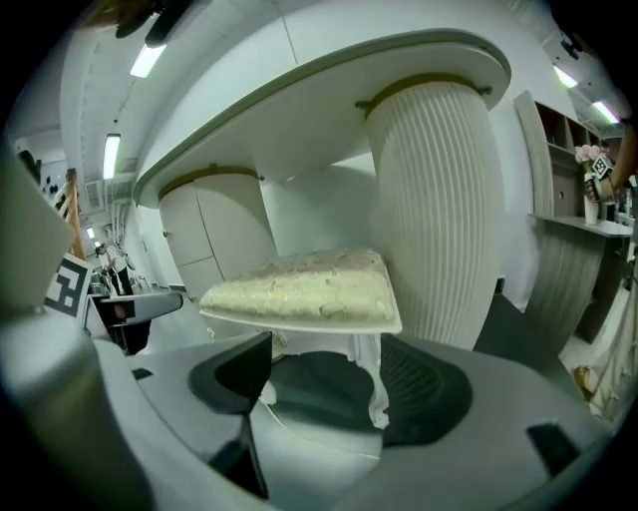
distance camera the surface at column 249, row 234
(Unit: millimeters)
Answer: I'd estimate 449 millimeters.
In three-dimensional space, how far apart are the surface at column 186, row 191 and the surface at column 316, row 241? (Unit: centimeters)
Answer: About 56.4 centimeters apart.
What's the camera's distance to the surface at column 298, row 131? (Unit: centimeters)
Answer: Roughly 26.9 centimeters.
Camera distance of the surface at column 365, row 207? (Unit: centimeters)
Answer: Looks like 61.2 centimeters.
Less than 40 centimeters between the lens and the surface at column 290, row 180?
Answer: No
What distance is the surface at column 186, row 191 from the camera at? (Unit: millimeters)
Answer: 313 millimeters or so.
